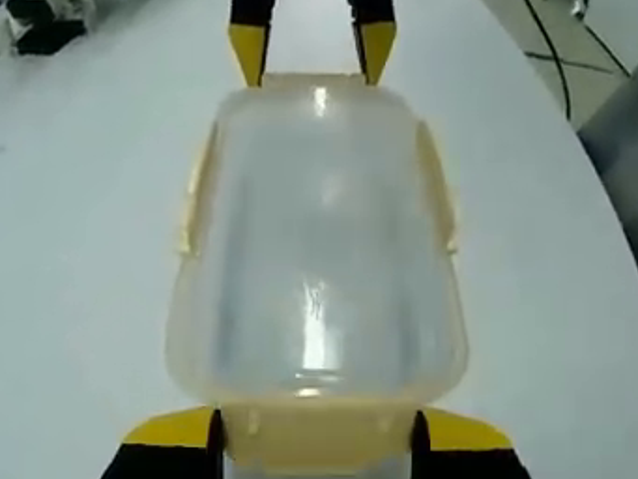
| Distance (the surface at x=191, y=57, the surface at x=466, y=317) | 37.6cm |
| the surface at x=567, y=14 depth (from camera) | 213.5cm |
| farther from viewpoint the surface at x=393, y=62 vs the surface at x=567, y=343 | the surface at x=393, y=62 |
| less depth (the surface at x=466, y=317 vs the surface at x=373, y=229) | the surface at x=373, y=229 |
| larger camera distance the surface at x=313, y=259 or the surface at x=191, y=57 | the surface at x=191, y=57 |
| direct distance the surface at x=373, y=229–the surface at x=393, y=62 | 25.8cm |
| the surface at x=567, y=14 ↔ the surface at x=313, y=259 distance | 316.2cm |
